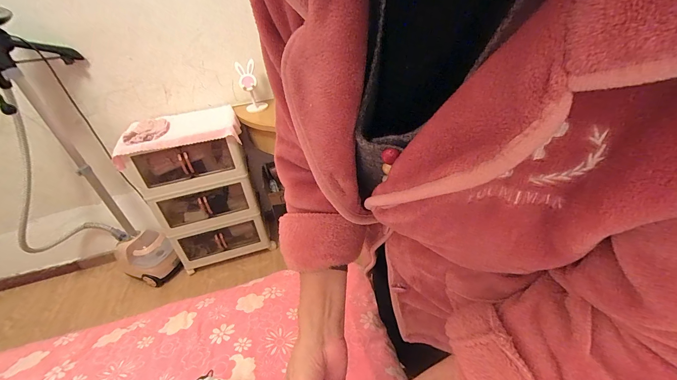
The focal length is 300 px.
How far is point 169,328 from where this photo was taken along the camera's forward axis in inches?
27.95

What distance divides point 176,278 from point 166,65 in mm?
969

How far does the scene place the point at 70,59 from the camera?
39.17 inches

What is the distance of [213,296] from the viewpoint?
2.615 feet

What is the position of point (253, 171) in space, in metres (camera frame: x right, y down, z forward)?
(-0.419, -0.089, 1.477)

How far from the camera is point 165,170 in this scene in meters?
1.198

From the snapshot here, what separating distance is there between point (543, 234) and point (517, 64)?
128 millimetres

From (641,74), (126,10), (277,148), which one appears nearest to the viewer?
(641,74)

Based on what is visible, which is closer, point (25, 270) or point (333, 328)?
point (333, 328)

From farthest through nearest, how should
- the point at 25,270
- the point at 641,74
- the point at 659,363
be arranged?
the point at 25,270, the point at 659,363, the point at 641,74

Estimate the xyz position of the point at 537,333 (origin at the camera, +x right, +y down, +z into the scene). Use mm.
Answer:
(168, 121, 256)

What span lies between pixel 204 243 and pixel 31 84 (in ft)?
2.808

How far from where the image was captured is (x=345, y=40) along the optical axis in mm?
185

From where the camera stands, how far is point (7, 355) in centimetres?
73.4

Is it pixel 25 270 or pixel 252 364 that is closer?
pixel 252 364

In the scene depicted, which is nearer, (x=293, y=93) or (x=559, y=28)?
(x=559, y=28)

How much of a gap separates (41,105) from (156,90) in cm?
35.6

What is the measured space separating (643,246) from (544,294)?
128 mm

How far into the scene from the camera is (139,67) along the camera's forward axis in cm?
114.3

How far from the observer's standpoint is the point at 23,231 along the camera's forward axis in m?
1.268

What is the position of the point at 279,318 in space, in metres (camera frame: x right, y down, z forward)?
(-0.138, 0.298, 0.696)

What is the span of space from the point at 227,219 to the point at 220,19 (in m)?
0.843

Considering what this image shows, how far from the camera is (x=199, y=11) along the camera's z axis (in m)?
1.133
